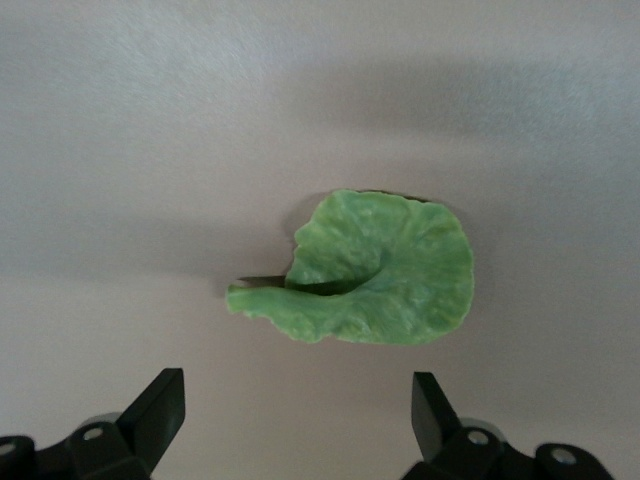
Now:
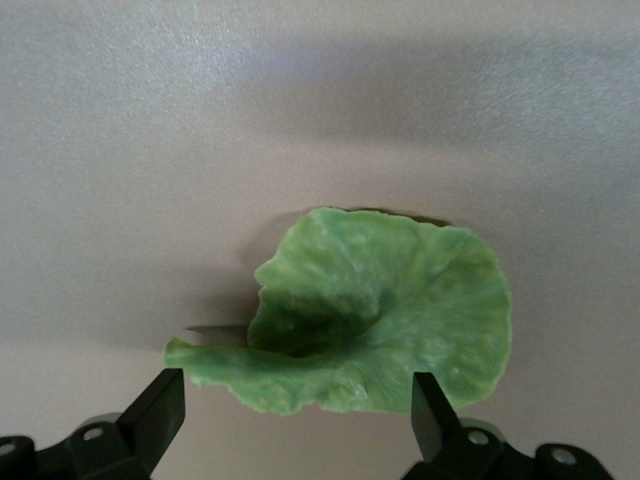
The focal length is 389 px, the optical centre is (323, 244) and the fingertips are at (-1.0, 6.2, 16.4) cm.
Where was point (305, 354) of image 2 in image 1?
[326, 295]
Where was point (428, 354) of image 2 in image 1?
[415, 298]
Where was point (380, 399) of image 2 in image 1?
[379, 334]
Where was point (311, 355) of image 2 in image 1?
[331, 294]
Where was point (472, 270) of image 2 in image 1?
[445, 234]
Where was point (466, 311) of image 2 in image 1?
[442, 266]
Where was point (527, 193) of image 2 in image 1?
[484, 179]
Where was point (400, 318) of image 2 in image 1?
[395, 270]
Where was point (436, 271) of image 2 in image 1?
[420, 234]
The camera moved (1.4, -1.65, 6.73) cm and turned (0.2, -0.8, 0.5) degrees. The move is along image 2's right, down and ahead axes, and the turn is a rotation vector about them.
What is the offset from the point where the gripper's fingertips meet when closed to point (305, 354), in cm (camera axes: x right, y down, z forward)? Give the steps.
In image 1: (326, 295)
Lens distortion: small
With the camera's turn undone = (326, 295) rotated by (-0.2, 0.8, -0.5) degrees = (332, 296)
Parallax in y = 296 − 354 = -58 px
Pixels from centre = 296 − 244 = 52 px
Depth = (focal length × move down − pixels from centre × move ahead) / parallax = (389 × (-1.65) − 52 × 6.73) / (-58) = (-641.85 − 349.96) / (-58) = -991.81 / (-58) = 17.1 cm
Right of the camera = (x − centre x) × depth / focal length = (305 − 323) × 17.1 / 389 = -0.8 cm
Down from the camera = (y − centre y) × depth / focal length = (354 − 244) × 17.1 / 389 = 4.8 cm
Offset = (right, down, depth) − fingertips = (-0.8, 4.8, 17.1) − (-1.0, 6.2, 16.4) = (0.2, -1.4, 0.7) cm
If I closed now, would that point be between the fingertips? maybe
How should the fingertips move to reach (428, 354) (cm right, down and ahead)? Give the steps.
In image 1: (415, 298)
Lens distortion: small
With the camera's turn undone = (415, 298) rotated by (-0.2, 0.8, -0.5) degrees = (421, 299)
Parallax in y = 299 − 354 = -55 px
Pixels from centre = 299 − 244 = 55 px
Depth = (focal length × move down − pixels from centre × move ahead) / parallax = (389 × (-1.65) − 55 × 6.73) / (-55) = (-641.85 − 370.15) / (-55) = -1012 / (-55) = 18.4 cm
Right of the camera = (x − centre x) × depth / focal length = (428 − 323) × 18.4 / 389 = 5.0 cm
Down from the camera = (y − centre y) × depth / focal length = (354 − 244) × 18.4 / 389 = 5.2 cm
Offset = (right, down, depth) − fingertips = (5.0, 5.2, 18.4) − (-1.0, 6.2, 16.4) = (6.0, -1.0, 2.0) cm
If I closed now, would that point be between the fingertips? no
